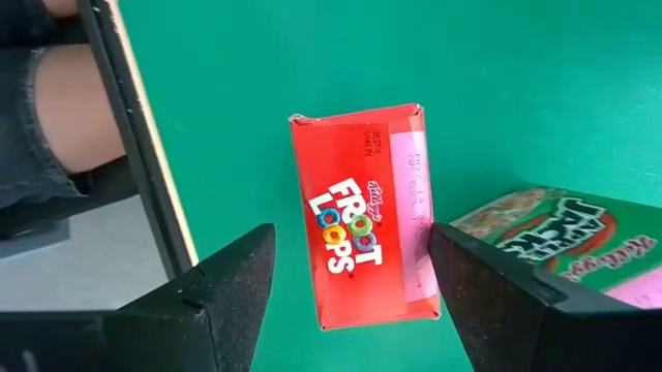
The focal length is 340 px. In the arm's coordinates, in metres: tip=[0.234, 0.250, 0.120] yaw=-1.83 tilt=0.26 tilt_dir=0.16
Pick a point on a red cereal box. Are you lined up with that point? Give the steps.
Red cereal box: at (362, 149)
Where the gripper would land: (360, 241)
Gap right in the picture ~ 0.001 m
Gap up in the picture ~ 0.029 m
Picture right, in the arm's axes = (cos(yaw), sin(yaw)) = (cos(-1.83), sin(-1.83)) = (-0.256, -0.967)
Picture up, in the arm's axes = (-sin(yaw), cos(yaw)) = (0.967, -0.256)
Move = gap right * picture right + gap up * picture up = 0.001 * (-0.256, -0.967) + 0.029 * (0.967, -0.256) = (0.028, -0.008) m
New position = tip + move = (0.234, 0.250) + (0.028, -0.008) = (0.262, 0.242) m
Length of the move = sqrt(0.028**2 + (-0.008)**2) = 0.029 m
Lined up (within 0.02 m)? 0.029 >= 0.02, so no
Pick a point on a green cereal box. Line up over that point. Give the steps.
Green cereal box: at (587, 236)
Where the gripper would land: (360, 241)
Gap right in the picture ~ 0.094 m
Gap up in the picture ~ -0.006 m
Picture right, in the arm's axes = (cos(yaw), sin(yaw)) = (cos(-1.83), sin(-1.83)) = (-0.256, -0.967)
Picture up, in the arm's axes = (-sin(yaw), cos(yaw)) = (0.967, -0.256)
Move = gap right * picture right + gap up * picture up = 0.094 * (-0.256, -0.967) + (-0.006) * (0.967, -0.256) = (-0.030, -0.089) m
New position = tip + move = (0.234, 0.250) + (-0.030, -0.089) = (0.204, 0.161) m
Length of the move = sqrt((-0.030)**2 + (-0.089)**2) = 0.094 m
Lined up before moving (within 0.02 m)? 0.094 >= 0.02, so no
